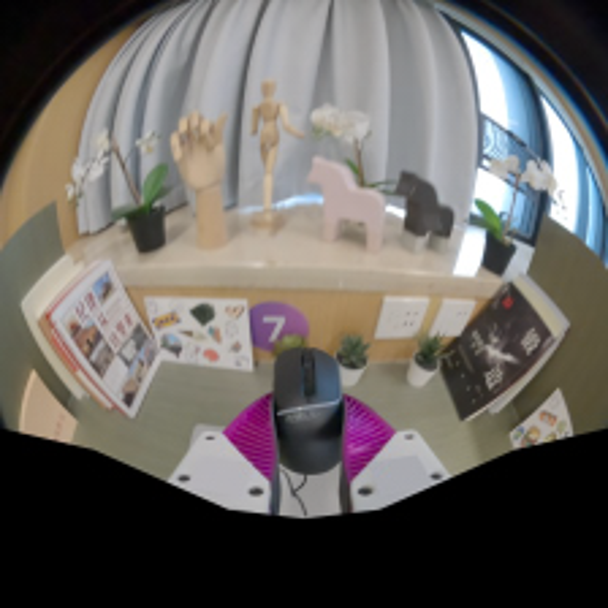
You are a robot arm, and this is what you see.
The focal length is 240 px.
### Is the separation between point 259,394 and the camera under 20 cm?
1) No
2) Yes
1

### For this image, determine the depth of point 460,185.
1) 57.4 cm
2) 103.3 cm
1

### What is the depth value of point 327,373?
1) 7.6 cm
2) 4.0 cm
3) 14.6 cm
3

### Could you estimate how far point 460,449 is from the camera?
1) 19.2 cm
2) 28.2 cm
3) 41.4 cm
2

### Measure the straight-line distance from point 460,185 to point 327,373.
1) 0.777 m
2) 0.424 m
1

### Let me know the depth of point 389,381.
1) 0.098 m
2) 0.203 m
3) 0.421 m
3

